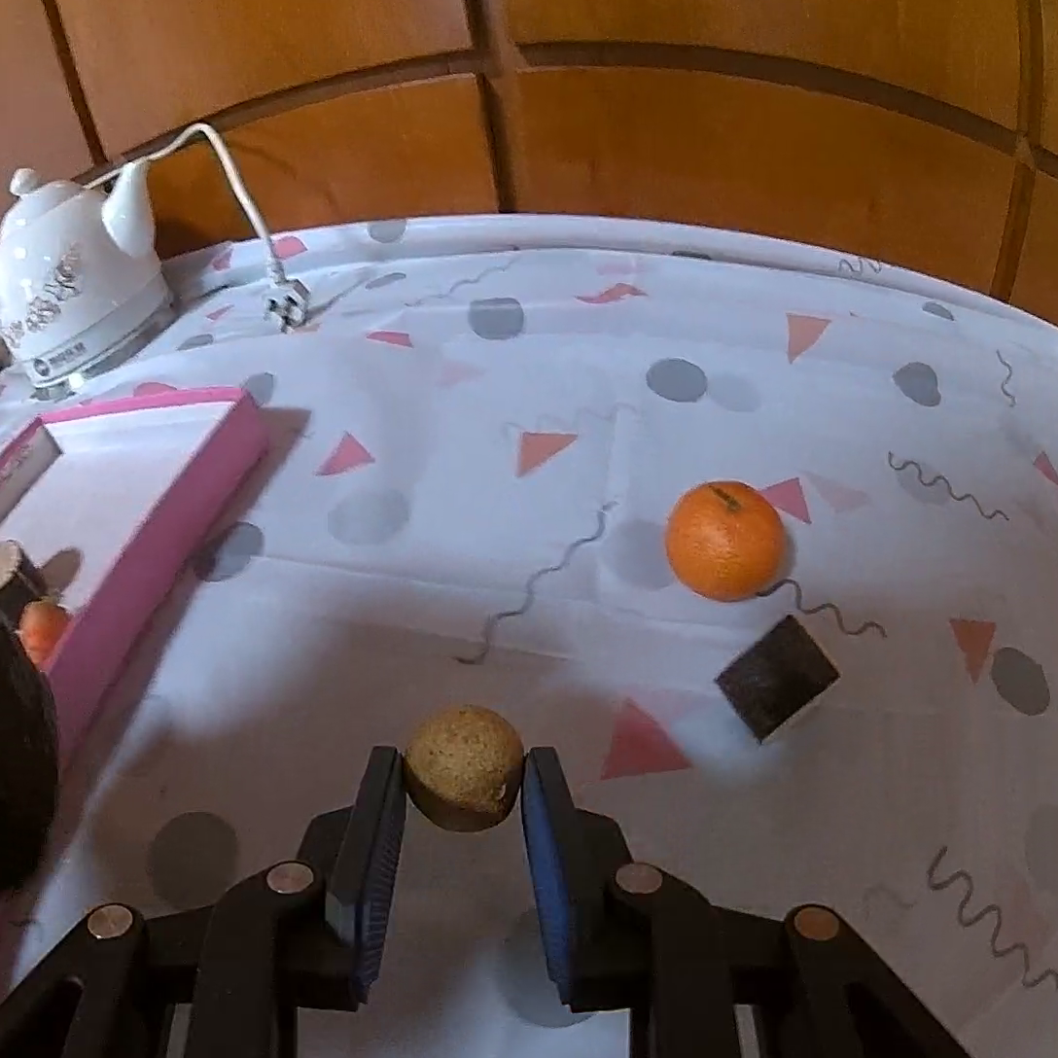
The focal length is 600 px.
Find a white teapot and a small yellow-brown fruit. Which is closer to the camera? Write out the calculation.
White teapot: pixel (77, 287), depth ≈ 33.7 cm
Small yellow-brown fruit: pixel (466, 752), depth ≈ 11.1 cm
Comparison: 11.1 < 33.7
Answer: small yellow-brown fruit
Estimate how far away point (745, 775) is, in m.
0.15
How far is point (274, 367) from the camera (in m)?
0.30
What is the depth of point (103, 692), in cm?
18.4
